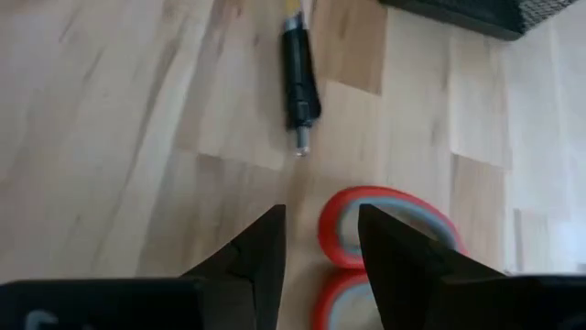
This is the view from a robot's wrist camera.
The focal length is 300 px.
The actual distance between the spot at (129, 216) and the spot at (458, 42) is close to 19.3 cm.
From where the picture was taken, the spot at (129, 216) is about 10.0 cm away.
Measured from the camera, the farther of the spot at (332, 217) and the spot at (458, 42) is the spot at (458, 42).
Comparing the spot at (179, 209) with the spot at (327, 189), the object at greater depth is the spot at (327, 189).
The estimated depth of the spot at (206, 57) from the camera is 12.2 cm.
The camera sees the spot at (451, 223) at a depth of 13.4 cm.
